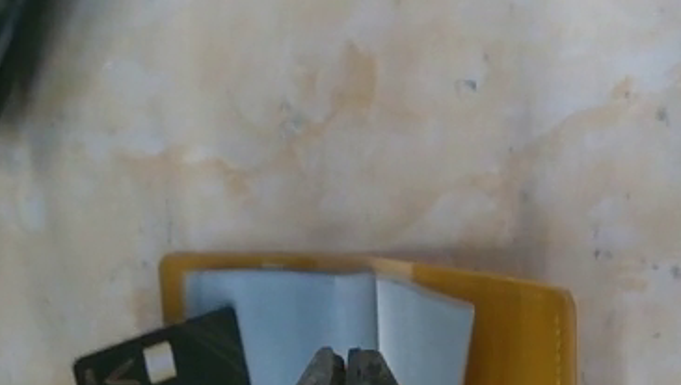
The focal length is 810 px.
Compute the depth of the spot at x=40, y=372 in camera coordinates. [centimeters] 30.7 cm, roughly.
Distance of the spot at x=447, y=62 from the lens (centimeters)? 23.4 cm from the camera.
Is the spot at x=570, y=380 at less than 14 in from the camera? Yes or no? yes
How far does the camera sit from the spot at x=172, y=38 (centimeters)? The depth is 26.9 cm.
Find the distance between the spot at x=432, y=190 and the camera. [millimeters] It's roughly 240 mm from the lens.
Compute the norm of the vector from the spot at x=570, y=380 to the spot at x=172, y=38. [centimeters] I get 16.5 cm.
